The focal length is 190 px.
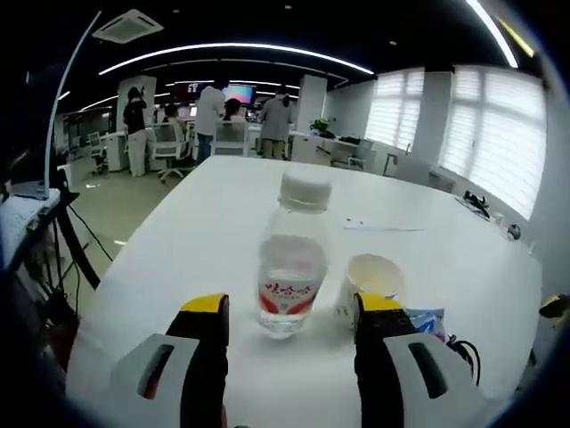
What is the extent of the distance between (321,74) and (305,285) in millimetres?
6662

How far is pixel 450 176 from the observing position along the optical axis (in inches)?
78.63

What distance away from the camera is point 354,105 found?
4716mm

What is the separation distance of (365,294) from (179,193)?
51.5 centimetres

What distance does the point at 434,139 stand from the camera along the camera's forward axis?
226.0 centimetres

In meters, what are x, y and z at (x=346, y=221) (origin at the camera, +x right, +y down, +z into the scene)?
(0.139, 0.022, 0.455)

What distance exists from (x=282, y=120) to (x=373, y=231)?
2.526 m

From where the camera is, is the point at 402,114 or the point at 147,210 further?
the point at 402,114

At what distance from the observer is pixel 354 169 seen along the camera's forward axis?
3009 millimetres

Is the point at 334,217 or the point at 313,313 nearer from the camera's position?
the point at 313,313

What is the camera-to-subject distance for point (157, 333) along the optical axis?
143 millimetres

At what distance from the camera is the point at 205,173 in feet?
2.045

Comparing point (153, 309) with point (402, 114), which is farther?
point (402, 114)

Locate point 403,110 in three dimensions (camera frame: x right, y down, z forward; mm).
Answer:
(2304, -2105, 2962)

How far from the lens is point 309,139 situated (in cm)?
311.2

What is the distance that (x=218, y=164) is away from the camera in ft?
2.416

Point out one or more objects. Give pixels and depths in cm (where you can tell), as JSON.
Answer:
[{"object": "water bottle", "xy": [291, 259]}, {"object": "paper cup", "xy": [372, 285], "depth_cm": 16.7}]

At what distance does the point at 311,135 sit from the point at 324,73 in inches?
123.06
